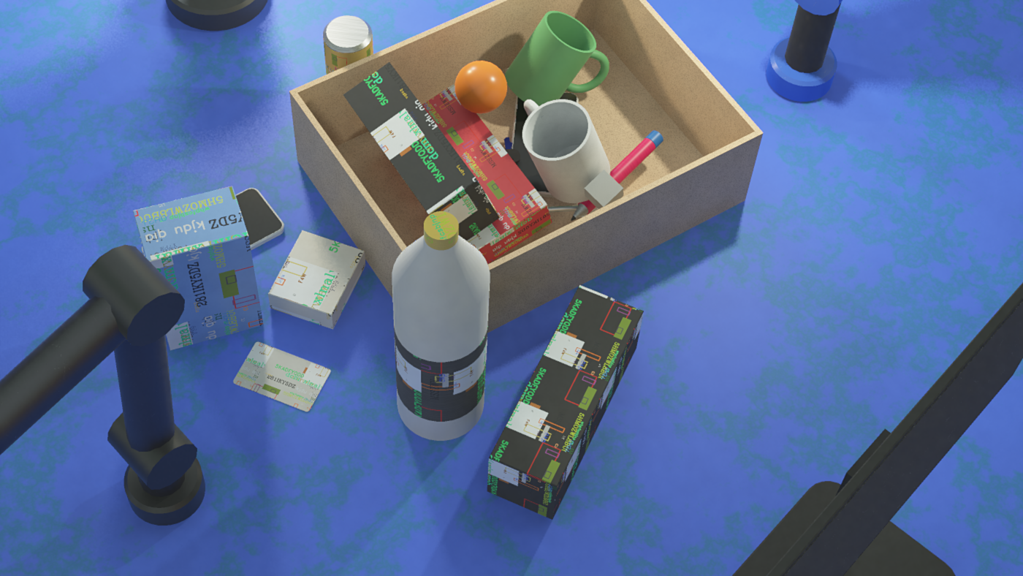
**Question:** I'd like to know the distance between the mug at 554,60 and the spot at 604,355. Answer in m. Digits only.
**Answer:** 0.4

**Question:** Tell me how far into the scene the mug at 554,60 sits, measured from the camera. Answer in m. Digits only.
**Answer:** 1.8

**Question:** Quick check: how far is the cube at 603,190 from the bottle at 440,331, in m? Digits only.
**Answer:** 0.3

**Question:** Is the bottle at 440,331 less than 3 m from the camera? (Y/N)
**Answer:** Y.

